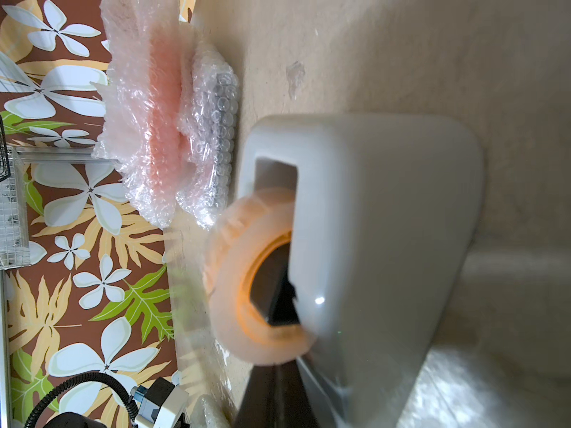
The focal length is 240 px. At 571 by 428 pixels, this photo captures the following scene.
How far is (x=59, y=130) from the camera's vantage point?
0.572 meters

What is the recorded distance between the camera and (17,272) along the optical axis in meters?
0.605

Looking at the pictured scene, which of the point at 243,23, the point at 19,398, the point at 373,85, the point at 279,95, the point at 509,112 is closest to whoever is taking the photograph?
the point at 509,112

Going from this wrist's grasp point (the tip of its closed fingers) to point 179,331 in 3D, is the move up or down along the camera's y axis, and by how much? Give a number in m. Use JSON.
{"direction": "down", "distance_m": 0.246}

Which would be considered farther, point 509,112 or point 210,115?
point 210,115

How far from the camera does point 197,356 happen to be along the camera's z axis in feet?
1.449

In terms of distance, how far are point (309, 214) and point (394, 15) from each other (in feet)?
0.258

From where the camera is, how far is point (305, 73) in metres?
0.125

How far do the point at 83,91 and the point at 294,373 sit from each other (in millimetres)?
613

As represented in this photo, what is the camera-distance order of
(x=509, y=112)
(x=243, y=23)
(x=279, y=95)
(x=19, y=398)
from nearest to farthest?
(x=509, y=112)
(x=279, y=95)
(x=243, y=23)
(x=19, y=398)

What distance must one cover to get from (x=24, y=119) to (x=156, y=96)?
612mm

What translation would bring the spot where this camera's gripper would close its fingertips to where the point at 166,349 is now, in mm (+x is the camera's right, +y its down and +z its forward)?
(-397, 375, 691)

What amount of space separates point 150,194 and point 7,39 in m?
0.371

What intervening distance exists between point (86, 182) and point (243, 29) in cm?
79.6

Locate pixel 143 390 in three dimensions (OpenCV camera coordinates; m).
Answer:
(-0.179, 0.206, 0.292)

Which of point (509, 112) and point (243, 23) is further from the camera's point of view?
point (243, 23)

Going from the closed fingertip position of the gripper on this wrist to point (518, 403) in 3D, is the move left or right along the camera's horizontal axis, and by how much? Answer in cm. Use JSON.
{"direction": "right", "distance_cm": 6.7}

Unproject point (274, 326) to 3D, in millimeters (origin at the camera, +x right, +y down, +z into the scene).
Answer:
(-3, 29, 66)

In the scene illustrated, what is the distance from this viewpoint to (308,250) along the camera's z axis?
55 millimetres

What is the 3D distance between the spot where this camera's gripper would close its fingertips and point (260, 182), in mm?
63

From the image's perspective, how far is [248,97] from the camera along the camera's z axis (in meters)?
0.181

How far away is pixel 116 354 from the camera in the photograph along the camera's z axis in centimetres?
70.8

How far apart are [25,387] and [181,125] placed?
2.885ft

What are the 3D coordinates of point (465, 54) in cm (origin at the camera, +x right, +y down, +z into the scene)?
(5.0, -4.2, 7.0)

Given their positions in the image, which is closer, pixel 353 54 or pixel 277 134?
pixel 277 134

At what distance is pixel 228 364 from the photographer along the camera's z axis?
28.3cm

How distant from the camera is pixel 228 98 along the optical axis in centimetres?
18.2
